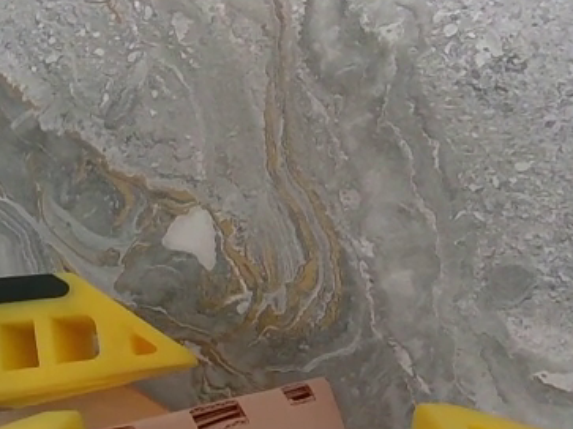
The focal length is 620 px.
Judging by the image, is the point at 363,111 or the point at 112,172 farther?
the point at 112,172

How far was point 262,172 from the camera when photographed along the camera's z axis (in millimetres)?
199

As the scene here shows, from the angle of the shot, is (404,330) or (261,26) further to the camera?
(261,26)

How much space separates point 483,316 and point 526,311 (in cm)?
1.1

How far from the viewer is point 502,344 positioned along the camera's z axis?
17.0cm

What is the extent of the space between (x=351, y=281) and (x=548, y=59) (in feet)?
0.274

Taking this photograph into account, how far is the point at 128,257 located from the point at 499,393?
0.406ft

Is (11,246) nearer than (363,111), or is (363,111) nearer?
(363,111)

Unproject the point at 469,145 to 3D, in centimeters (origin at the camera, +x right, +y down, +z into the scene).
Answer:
(5.2, -2.0, 17.9)

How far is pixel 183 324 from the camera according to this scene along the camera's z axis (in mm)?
201

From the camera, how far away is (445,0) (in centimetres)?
18.7

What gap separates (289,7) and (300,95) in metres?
0.031

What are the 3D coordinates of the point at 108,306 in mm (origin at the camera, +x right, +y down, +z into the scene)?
(-43, 22, 147)

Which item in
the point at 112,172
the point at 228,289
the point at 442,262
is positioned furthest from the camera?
the point at 112,172

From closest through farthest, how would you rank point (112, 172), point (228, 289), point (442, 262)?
1. point (442, 262)
2. point (228, 289)
3. point (112, 172)

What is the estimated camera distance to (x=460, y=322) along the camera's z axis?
0.174m

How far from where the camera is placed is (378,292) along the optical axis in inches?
7.18

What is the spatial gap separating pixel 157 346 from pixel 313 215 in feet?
0.219

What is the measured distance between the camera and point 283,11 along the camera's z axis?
0.205 meters

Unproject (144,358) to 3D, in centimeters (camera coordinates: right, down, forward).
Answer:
(-3.4, 3.4, 14.6)

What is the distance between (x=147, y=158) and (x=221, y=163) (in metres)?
0.029

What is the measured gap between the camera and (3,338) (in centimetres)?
13.5

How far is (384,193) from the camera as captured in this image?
0.609 feet
